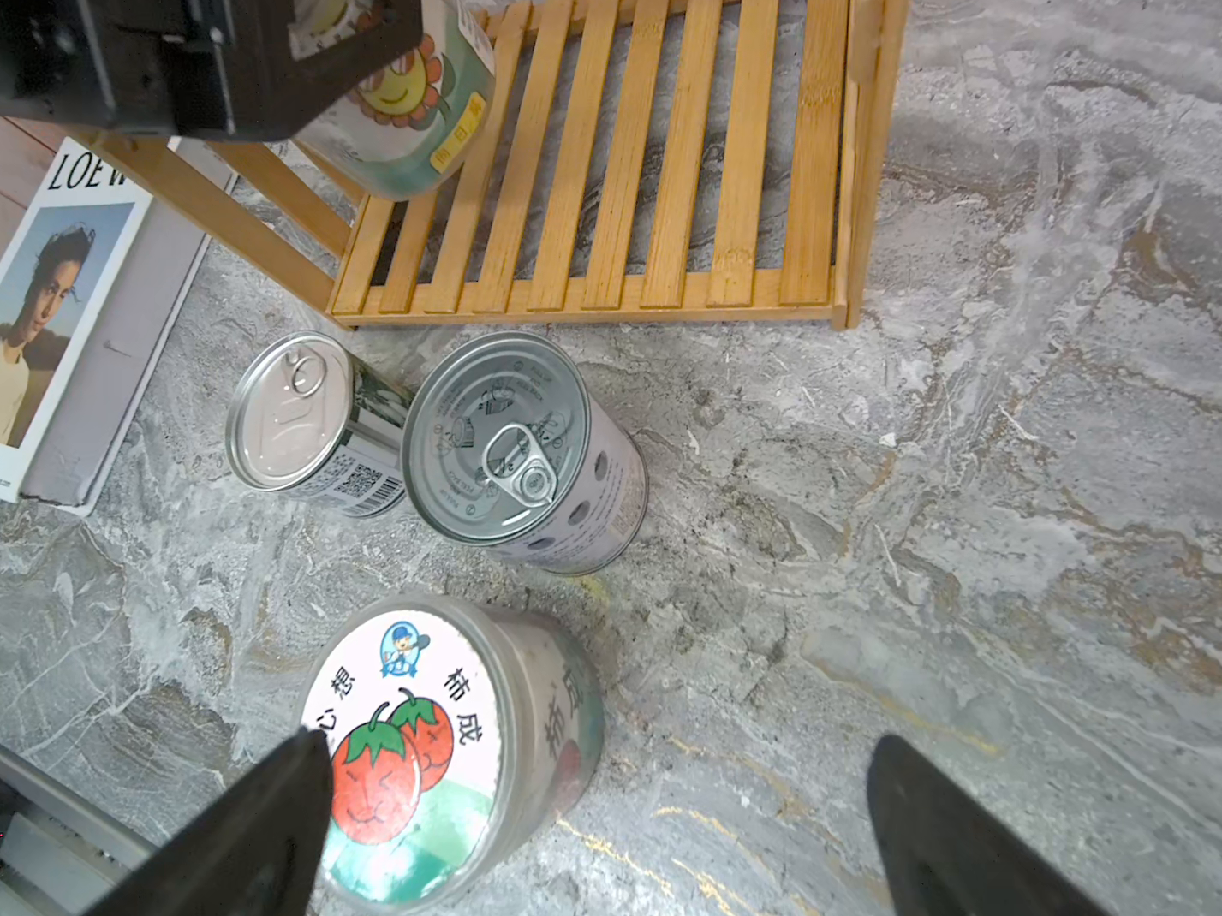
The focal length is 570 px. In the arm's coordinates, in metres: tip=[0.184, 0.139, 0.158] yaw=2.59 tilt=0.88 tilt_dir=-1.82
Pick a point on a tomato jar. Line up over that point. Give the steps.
Tomato jar: at (450, 695)
Spot straight below the gripper: (730, 711)
Error right in the picture ≈ -0.070 m
Error up in the picture ≈ 0.007 m
Picture right, in the arm's axes = (cos(yaw), sin(yaw)) = (cos(2.59), sin(2.59)) = (-0.852, 0.524)
Picture up, in the arm's axes = (-sin(yaw), cos(yaw)) = (-0.524, -0.852)
Move = error right * picture right + error up * picture up = -0.070 * (-0.852, 0.524) + 0.007 * (-0.524, -0.852) = (0.056, -0.043) m
Goal = tip + move = (0.184, 0.139) + (0.056, -0.043) = (0.240, 0.096) m
Length of the move = sqrt(0.056^2 + (-0.043)^2) = 0.071 m
Lined up already (within 0.02 m)? 0.071 >= 0.02, so no
